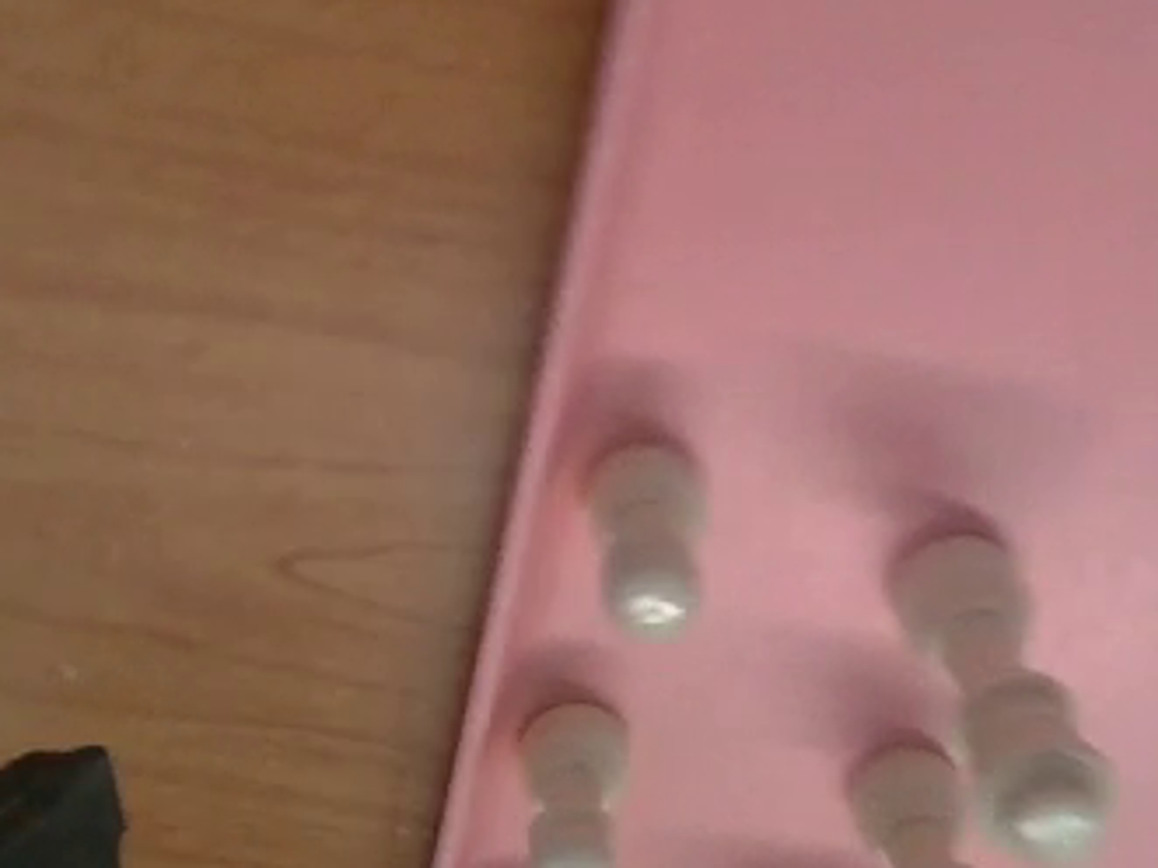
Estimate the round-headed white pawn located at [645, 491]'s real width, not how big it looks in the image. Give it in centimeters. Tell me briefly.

The true width of the round-headed white pawn located at [645, 491] is 1.2 centimeters.

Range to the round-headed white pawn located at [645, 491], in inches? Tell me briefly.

The round-headed white pawn located at [645, 491] sits 6.7 inches from the camera.

